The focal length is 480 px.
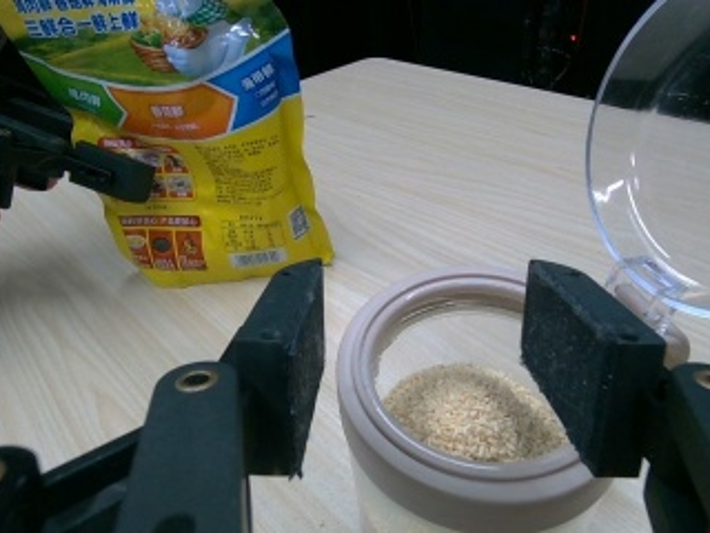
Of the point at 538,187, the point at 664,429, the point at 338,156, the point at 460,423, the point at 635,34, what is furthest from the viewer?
the point at 338,156

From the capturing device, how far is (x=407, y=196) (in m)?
0.382

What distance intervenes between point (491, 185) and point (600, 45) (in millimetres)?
1691

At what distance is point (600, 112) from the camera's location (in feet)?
0.439

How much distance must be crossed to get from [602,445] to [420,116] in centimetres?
47.7

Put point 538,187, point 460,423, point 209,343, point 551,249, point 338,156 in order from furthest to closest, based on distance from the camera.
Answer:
point 338,156, point 538,187, point 551,249, point 209,343, point 460,423

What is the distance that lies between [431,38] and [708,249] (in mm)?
1724

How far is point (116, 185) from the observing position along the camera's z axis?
0.893 feet

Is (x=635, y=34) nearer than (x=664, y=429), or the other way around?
(x=664, y=429)

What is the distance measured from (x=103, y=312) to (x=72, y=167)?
0.293 feet

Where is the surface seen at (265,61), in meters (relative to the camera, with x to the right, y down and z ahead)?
(-0.044, -0.101, 0.240)

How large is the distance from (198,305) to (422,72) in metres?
0.464

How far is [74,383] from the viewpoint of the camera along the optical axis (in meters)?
0.261

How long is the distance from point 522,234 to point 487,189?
6.4 centimetres

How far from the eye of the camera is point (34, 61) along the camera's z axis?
246 millimetres

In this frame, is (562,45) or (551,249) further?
(562,45)

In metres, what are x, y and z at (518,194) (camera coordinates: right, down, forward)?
(0.128, -0.057, 0.371)

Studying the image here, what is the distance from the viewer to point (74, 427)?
0.238 m

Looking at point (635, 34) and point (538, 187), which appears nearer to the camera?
point (635, 34)

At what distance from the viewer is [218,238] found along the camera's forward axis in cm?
29.4

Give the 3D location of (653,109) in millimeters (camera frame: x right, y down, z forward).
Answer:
(84, -44, 131)

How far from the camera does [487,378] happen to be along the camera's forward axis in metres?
0.167

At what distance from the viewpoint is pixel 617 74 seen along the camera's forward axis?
0.127 meters
